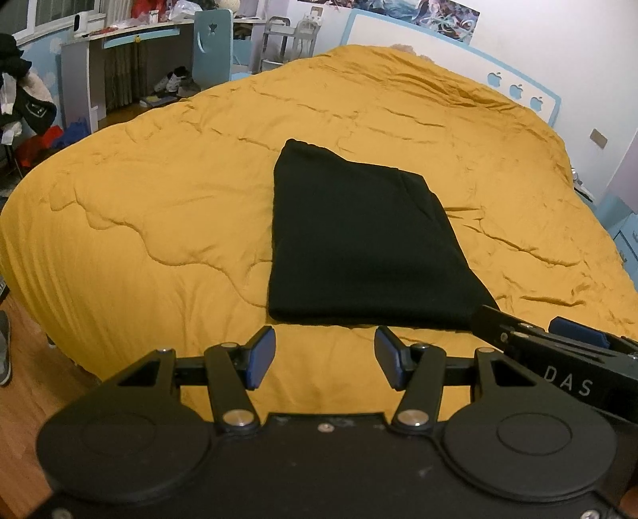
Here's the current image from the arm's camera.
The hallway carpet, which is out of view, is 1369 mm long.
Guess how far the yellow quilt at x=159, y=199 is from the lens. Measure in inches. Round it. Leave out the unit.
13
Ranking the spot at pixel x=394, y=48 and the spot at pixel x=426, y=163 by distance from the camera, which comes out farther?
spot at pixel x=394, y=48
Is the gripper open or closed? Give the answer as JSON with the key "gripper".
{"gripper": "open"}
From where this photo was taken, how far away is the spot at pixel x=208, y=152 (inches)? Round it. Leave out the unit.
17
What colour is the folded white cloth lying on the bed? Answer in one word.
Black
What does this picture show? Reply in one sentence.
A robot gripper faces a bed with a yellow cover, on which a folded black cloth lies, in a bedroom with a desk and chair in the background.
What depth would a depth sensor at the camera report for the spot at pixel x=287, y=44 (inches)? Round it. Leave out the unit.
59
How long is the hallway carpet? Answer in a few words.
1369 mm
